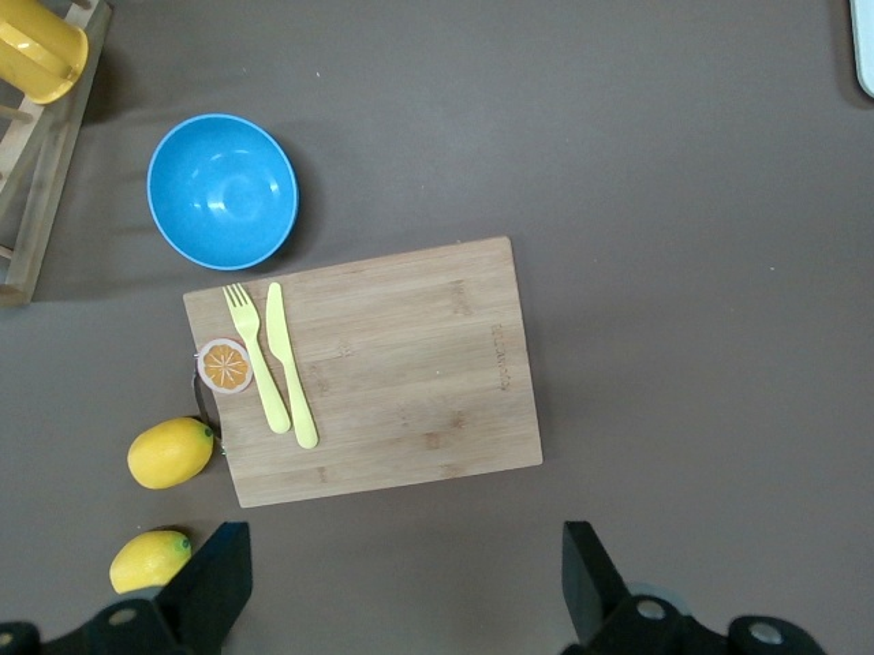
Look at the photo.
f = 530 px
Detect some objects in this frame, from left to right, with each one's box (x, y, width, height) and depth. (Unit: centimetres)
yellow mug: [0, 0, 89, 104], 40.9 cm
wooden rack: [0, 0, 112, 307], 47.3 cm
yellow lemon: [109, 531, 82, 63], 54.7 cm
yellow lemon: [127, 418, 87, 71], 51.9 cm
blue bowl: [147, 113, 152, 157], 50.4 cm
wooden cutting board: [184, 237, 358, 271], 53.2 cm
orange slice: [197, 338, 56, 56], 53.5 cm
yellow fork: [223, 284, 68, 150], 52.2 cm
yellow knife: [266, 282, 52, 167], 52.9 cm

